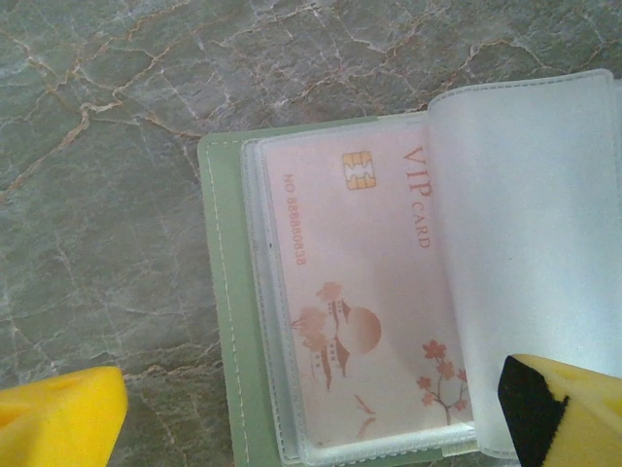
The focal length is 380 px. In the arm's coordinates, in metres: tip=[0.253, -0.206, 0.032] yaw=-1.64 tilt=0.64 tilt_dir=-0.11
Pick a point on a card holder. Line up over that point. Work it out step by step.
Card holder: pixel (367, 378)
Going straight down, the gripper lands at: (310, 368)
Gap right in the image ~ 0.016 m
Gap up in the image ~ -0.003 m
Image right, in the arm's axes = (cos(yaw), sin(yaw)) = (cos(-1.64), sin(-1.64)) = (-0.069, -0.998)
Image up, in the arm's axes = (-sin(yaw), cos(yaw)) = (0.998, -0.069)
Move = gap right * image right + gap up * image up = 0.016 * (-0.069, -0.998) + (-0.003) * (0.998, -0.069) = (-0.004, -0.016) m
Goal = tip + move = (0.253, -0.206) + (-0.004, -0.016) = (0.249, -0.222) m
Length of the move = sqrt((-0.004)**2 + (-0.016)**2) = 0.016 m
Lined up before the move (within 0.02 m)? 0.016 < 0.02, so yes
